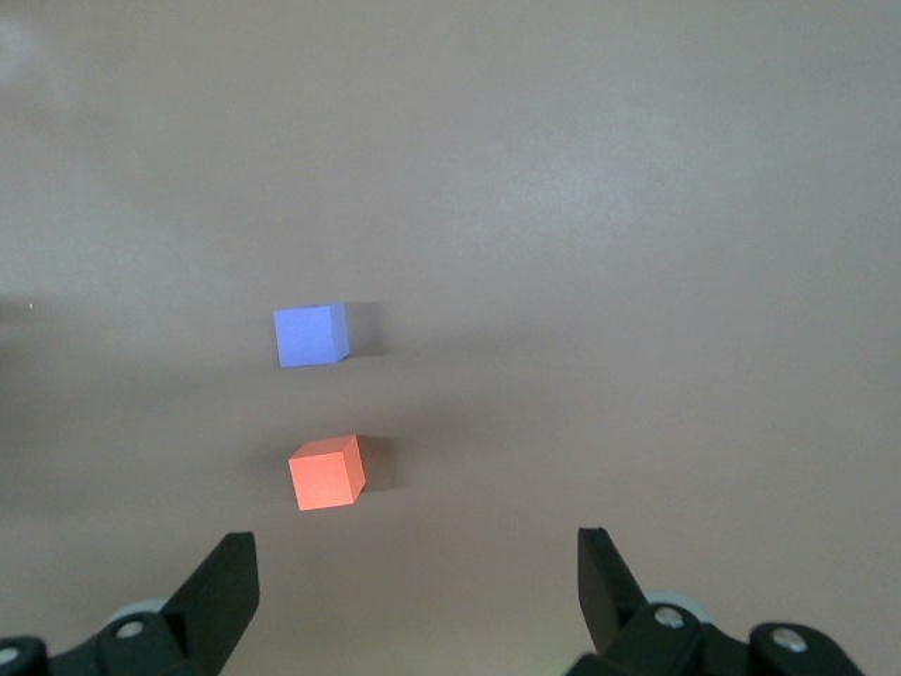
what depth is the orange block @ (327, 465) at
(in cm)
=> 58.6 cm
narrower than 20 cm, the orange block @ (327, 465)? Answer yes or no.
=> yes
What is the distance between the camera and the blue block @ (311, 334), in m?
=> 0.565 m
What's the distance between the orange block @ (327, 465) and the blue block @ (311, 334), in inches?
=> 5.6 in
